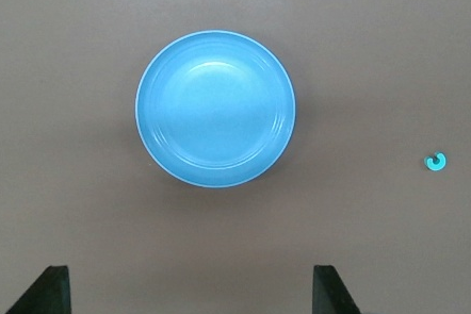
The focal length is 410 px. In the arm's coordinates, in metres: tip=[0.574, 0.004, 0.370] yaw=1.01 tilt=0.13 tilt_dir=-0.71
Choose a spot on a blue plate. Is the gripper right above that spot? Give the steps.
Blue plate: at (216, 102)
Going straight down, the gripper lands at: (215, 105)
Gap right in the image ≈ 0.002 m
Gap up in the image ≈ 0.002 m
Image right, in the arm's axes = (cos(yaw), sin(yaw)) = (cos(1.01), sin(1.01)) = (0.532, 0.847)
Image up, in the arm's axes = (-sin(yaw), cos(yaw)) = (-0.847, 0.532)
Move = gap right × image right + gap up × image up = 0.002 × (0.532, 0.847) + 0.002 × (-0.847, 0.532) = (-0.001, 0.003) m
New position = tip + move = (0.574, 0.004) + (-0.001, 0.003) = (0.573, 0.007) m
Distance to move = √((-0.001)² + 0.003²) = 0.003 m
Lined up (within 0.02 m)? 0.003 < 0.02, so yes
